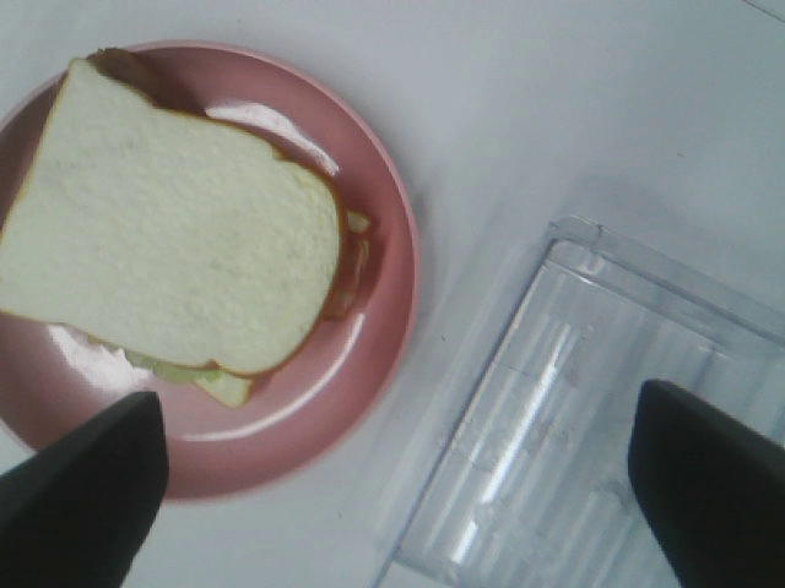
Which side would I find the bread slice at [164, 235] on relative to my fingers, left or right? Left.
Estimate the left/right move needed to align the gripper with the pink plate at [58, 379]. 5.9 inches to the left.
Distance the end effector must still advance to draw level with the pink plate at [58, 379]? 5.9 inches.
